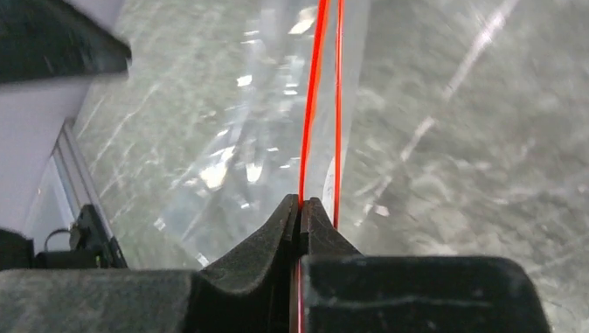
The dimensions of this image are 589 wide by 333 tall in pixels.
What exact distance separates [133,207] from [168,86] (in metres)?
0.14

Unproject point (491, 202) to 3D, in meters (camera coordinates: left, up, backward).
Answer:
(-0.104, -0.019, -0.193)

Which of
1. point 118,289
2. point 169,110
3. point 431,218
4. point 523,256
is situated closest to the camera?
point 118,289

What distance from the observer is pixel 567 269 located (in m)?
0.17

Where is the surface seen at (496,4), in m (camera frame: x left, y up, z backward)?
(-0.113, 0.091, -0.203)

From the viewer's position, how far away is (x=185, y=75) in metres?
0.41

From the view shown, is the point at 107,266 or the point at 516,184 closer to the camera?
the point at 516,184

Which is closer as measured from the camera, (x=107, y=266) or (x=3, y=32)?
(x=3, y=32)

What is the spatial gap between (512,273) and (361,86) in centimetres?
23.6

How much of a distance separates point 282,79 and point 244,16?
9.3cm

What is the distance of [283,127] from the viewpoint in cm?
30.3

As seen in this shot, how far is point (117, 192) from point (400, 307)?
50.8cm

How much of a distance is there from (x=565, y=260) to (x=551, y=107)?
0.244 ft

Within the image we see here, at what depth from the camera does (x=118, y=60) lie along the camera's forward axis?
18.1 cm

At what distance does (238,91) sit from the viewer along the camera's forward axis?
0.35 meters

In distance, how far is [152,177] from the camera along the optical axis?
43.1 centimetres

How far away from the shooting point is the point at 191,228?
1.209 feet

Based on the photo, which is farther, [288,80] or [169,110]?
[169,110]

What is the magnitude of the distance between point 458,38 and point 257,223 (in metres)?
0.20

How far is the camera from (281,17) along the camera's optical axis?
12.69 inches

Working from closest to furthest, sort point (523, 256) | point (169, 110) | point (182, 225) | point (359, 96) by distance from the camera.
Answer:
point (523, 256), point (359, 96), point (182, 225), point (169, 110)

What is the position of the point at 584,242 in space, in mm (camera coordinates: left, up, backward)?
(-132, -35, -164)

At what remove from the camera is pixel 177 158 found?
40.1 centimetres
